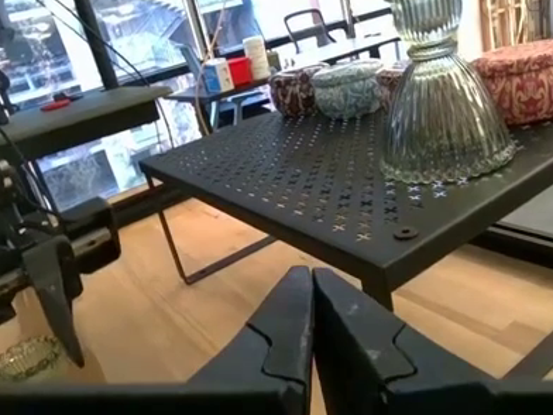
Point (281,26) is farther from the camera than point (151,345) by 3.14 m.
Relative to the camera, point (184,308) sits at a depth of 0.44 m.
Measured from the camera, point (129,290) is 0.50 m away.
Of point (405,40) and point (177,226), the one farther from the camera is point (177,226).
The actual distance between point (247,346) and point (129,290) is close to 0.46 m.
